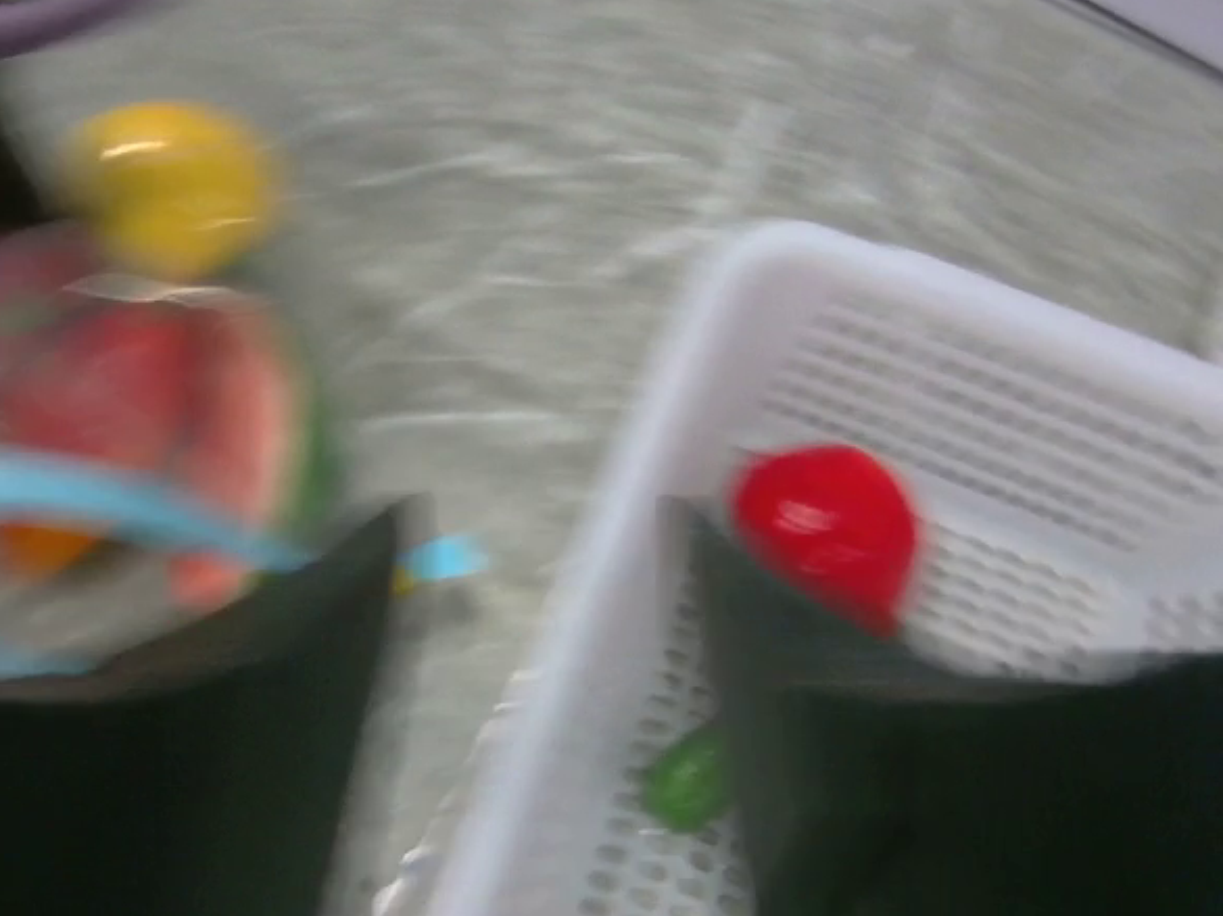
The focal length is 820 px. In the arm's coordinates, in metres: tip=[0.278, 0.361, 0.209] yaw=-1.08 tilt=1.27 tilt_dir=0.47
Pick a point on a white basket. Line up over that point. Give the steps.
White basket: pixel (1052, 439)
Where the gripper would land: (530, 648)
Gap right in the picture ~ 0.202 m
Gap up in the picture ~ 0.075 m
Picture right, in the arm's axes = (cos(yaw), sin(yaw)) = (cos(-1.08), sin(-1.08)) = (0.471, -0.882)
Picture up, in the arm's axes = (-sin(yaw), cos(yaw)) = (0.882, 0.471)
Move = gap right * picture right + gap up * picture up = 0.202 * (0.471, -0.882) + 0.075 * (0.882, 0.471) = (0.161, -0.143) m
Goal = tip + move = (0.278, 0.361) + (0.161, -0.143) = (0.439, 0.218) m
Length of the move = sqrt(0.161**2 + (-0.143)**2) = 0.215 m
Lined up already (within 0.02 m)? 0.215 >= 0.02, so no
